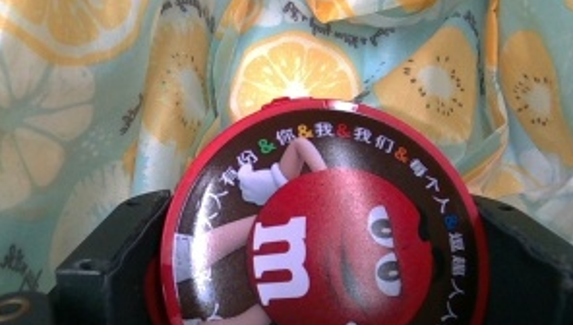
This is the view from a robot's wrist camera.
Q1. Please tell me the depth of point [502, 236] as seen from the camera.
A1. 77 millimeters.

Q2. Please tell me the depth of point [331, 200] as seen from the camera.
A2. 75 millimeters.

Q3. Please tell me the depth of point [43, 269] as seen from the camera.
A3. 107 millimeters.

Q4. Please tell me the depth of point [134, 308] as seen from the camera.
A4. 71 millimeters.

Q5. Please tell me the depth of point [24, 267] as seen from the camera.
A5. 99 millimeters.

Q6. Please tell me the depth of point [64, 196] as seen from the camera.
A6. 112 millimeters.

